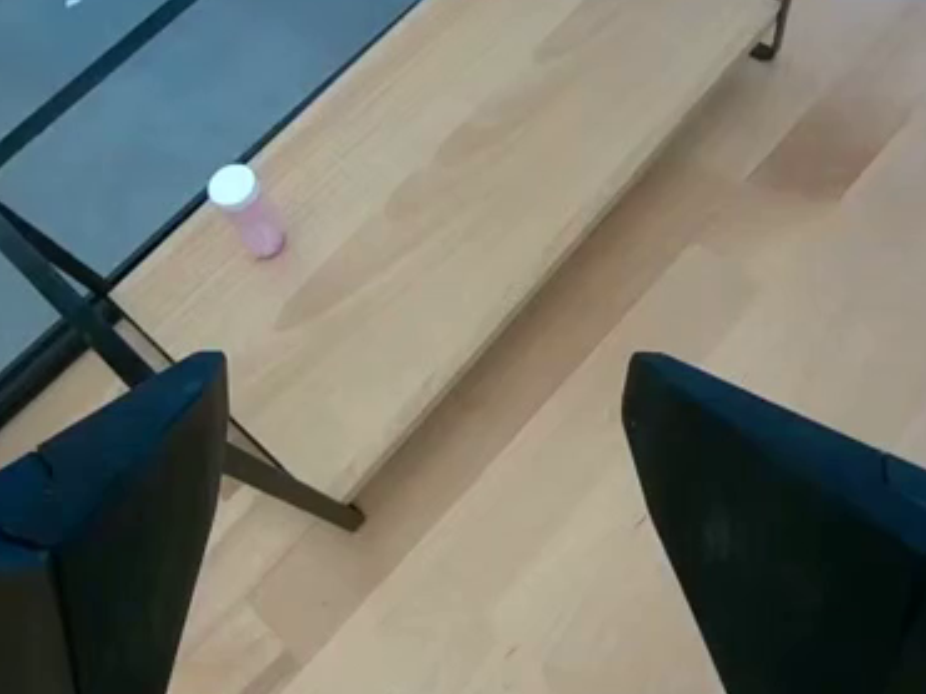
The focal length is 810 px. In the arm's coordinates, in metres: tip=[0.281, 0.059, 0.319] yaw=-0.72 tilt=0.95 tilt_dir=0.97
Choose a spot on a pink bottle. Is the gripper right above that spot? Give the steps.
Pink bottle: pixel (238, 200)
Going straight down, the gripper lands at: (483, 687)
Offset right in the image ≈ -0.108 m
Offset up in the image ≈ 0.222 m
Image right, in the arm's axes = (cos(yaw), sin(yaw)) = (cos(-0.72), sin(-0.72)) = (0.752, -0.659)
Image up, in the arm's axes = (-sin(yaw), cos(yaw)) = (0.659, 0.752)
Move = offset right × image right + offset up × image up = -0.108 × (0.752, -0.659) + 0.222 × (0.659, 0.752) = (0.065, 0.238) m
New position = tip + move = (0.281, 0.059) + (0.065, 0.238) = (0.346, 0.297) m
Length of the move = √(0.065² + 0.238²) = 0.247 m
Lined up (within 0.02 m)? 0.247 ≥ 0.02, so no
